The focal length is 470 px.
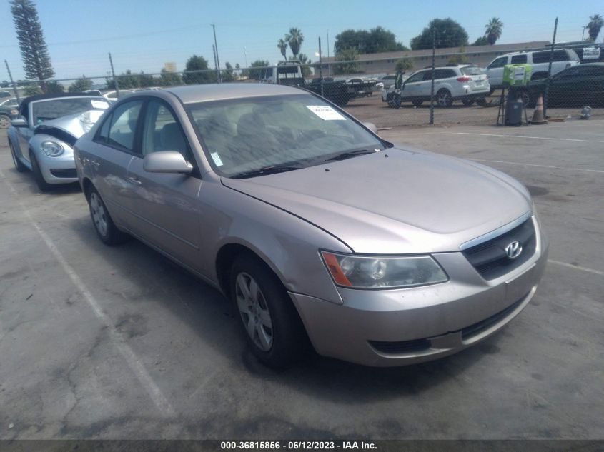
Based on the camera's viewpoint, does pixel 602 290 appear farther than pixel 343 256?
Yes

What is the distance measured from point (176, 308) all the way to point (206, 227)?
99cm

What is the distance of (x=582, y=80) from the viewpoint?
50.5 feet

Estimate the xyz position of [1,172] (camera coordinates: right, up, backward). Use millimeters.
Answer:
(-6731, 1199, -10602)

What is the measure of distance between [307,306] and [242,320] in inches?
30.6

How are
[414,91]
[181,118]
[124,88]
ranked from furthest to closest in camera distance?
[124,88] → [414,91] → [181,118]

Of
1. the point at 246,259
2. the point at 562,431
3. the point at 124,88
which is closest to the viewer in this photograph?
the point at 562,431

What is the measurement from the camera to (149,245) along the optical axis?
4262 millimetres

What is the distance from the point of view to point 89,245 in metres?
5.41

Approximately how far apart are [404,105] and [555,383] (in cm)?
2115

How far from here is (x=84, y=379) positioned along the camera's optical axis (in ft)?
9.67

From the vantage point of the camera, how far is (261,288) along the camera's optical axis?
2.66 m

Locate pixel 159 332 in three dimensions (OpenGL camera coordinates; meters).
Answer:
(-1.04, -0.77, -3.44)

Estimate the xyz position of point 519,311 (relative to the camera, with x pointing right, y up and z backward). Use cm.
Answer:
(126, -50, -274)

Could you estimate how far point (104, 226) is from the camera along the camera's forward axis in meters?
5.21

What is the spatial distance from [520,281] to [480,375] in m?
0.59

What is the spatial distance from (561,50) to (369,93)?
27.7ft

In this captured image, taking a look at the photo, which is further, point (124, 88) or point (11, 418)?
point (124, 88)

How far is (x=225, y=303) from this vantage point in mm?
3795

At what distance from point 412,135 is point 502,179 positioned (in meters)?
9.52

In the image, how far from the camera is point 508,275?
2541 mm

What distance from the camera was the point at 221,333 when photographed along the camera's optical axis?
336cm

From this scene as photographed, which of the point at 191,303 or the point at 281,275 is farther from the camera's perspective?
the point at 191,303
